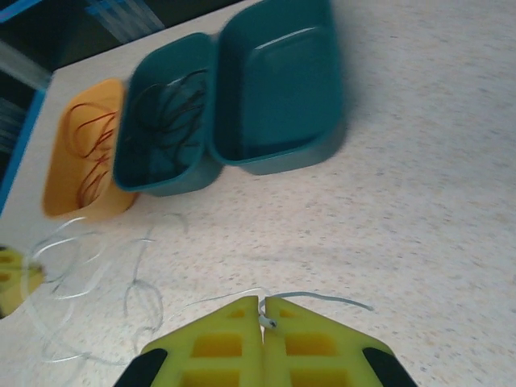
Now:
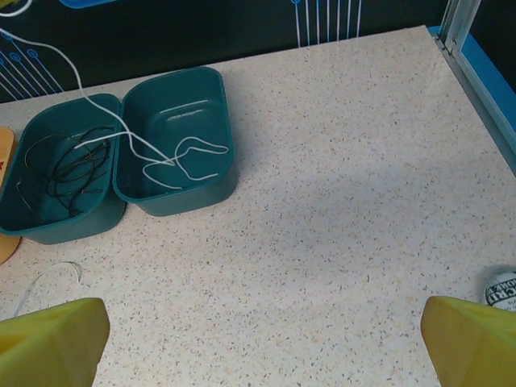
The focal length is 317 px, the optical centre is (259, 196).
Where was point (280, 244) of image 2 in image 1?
[394, 219]
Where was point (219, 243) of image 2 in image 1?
[322, 211]
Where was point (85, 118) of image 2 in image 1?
[182, 62]
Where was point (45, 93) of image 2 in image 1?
[149, 32]
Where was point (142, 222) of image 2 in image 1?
[240, 179]
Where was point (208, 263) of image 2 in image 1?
[308, 232]
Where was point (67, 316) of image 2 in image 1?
on the gripper
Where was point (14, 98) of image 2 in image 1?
[120, 42]
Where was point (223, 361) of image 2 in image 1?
hidden
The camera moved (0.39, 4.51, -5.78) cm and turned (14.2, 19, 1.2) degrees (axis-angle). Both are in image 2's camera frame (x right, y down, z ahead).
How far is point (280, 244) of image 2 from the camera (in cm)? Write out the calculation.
In image 1: (394, 219)
Lens distortion: small
Without the rotation = (394, 219) rotated by (-14.2, -19, -1.2) degrees = (286, 295)
Parallax in y = 295 − 244 = 51 px
Pixels from centre = 295 − 196 = 99 px
Depth = (focal length × move down − pixels from centre × move ahead) ÷ parallax = (317 × 4.51 − 99 × (-5.78)) ÷ 51 = (1429.67 − (-572.22)) ÷ 51 = 2001.89 ÷ 51 = 39.3 cm
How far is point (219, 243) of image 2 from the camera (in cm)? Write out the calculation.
In image 1: (322, 211)
Lens distortion: small
Without the rotation = (322, 211) rotated by (-14.2, -19, -1.2) degrees = (217, 292)
Parallax in y = 292 − 243 = 49 px
Pixels from centre = 292 − 196 = 96 px
Depth = (focal length × move down − pixels from centre × move ahead) ÷ parallax = (317 × 4.51 − 96 × (-5.78)) ÷ 49 = (1429.67 − (-554.88)) ÷ 49 = 1984.55 ÷ 49 = 40.5 cm
